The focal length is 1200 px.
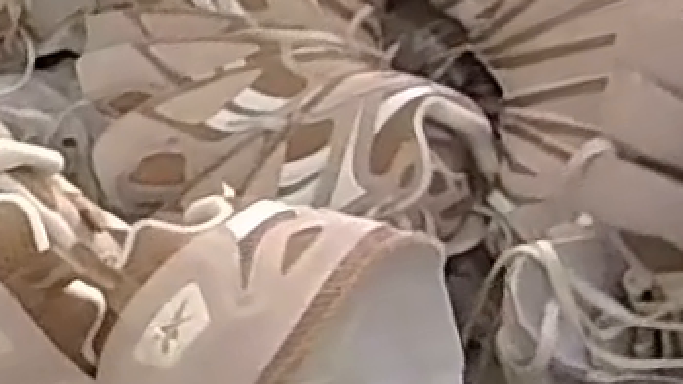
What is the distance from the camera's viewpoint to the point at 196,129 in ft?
2.866

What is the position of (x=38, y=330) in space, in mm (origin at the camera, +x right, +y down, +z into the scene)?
(-121, 55, 468)

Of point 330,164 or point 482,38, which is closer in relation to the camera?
point 330,164

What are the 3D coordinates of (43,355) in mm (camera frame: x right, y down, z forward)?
(-121, 67, 479)

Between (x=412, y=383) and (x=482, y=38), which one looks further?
(x=482, y=38)

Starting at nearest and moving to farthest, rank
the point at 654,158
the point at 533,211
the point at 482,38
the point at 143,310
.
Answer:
the point at 143,310 → the point at 654,158 → the point at 533,211 → the point at 482,38

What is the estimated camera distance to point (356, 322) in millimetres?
638

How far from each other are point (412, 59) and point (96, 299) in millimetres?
596

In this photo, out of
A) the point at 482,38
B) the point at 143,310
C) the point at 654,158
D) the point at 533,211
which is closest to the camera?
the point at 143,310

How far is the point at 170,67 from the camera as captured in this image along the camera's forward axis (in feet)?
2.935

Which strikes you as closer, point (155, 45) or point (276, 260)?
point (276, 260)

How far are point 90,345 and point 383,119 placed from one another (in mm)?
374

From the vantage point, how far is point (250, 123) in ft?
2.818

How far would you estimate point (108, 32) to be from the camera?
0.958 m

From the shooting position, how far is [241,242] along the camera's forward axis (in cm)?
49.7

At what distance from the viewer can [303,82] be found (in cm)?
86.3

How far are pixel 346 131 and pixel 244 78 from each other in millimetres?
97

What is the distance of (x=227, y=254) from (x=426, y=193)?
361 mm

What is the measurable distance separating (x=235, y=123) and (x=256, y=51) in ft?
0.186

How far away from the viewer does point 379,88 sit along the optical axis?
32.75 inches

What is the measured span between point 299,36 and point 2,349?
0.453 metres

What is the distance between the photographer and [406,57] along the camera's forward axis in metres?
1.029

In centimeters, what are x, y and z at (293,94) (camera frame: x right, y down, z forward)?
(-3.4, -7.0, 86.2)
